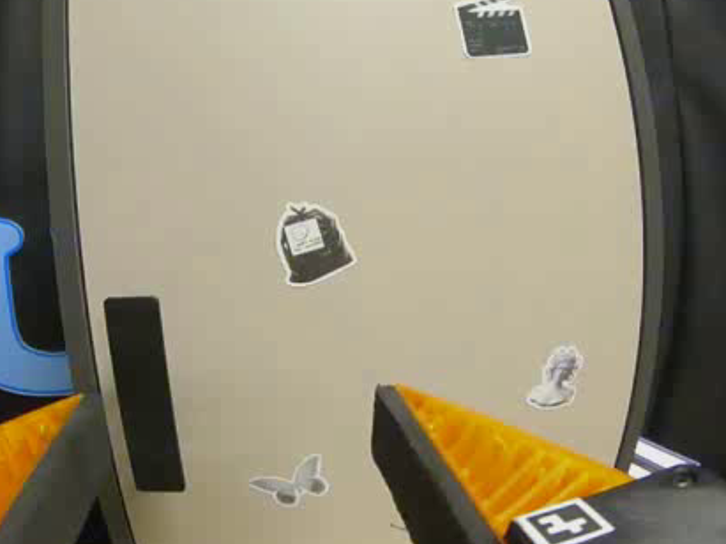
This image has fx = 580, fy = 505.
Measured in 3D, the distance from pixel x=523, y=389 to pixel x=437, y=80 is 22 cm.
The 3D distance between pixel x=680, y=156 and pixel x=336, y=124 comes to 91 cm.
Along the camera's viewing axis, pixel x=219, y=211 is 30 cm out.
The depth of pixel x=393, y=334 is 32 cm.
